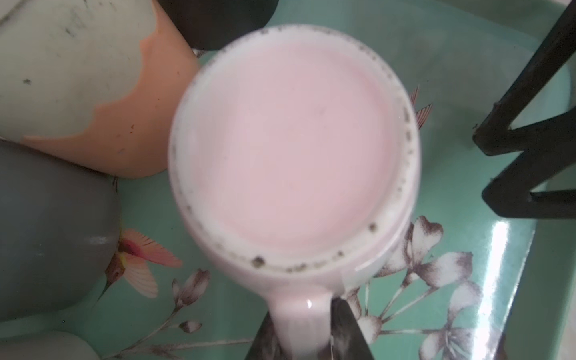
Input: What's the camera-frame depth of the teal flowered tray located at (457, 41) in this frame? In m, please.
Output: The teal flowered tray located at (457, 41) appears at a camera distance of 0.167 m.
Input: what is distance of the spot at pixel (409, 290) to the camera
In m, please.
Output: Measured from the camera, the spot at pixel (409, 290) is 0.142 m away.
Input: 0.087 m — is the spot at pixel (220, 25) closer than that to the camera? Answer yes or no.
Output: No
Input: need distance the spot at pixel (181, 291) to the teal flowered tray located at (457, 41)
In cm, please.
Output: From the spot at pixel (181, 291) to the teal flowered tray located at (457, 41) it is 22.2 cm.
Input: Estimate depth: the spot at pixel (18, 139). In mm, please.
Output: The camera sees the spot at pixel (18, 139) at a depth of 114 mm.
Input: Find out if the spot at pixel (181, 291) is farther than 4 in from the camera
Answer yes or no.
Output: Yes
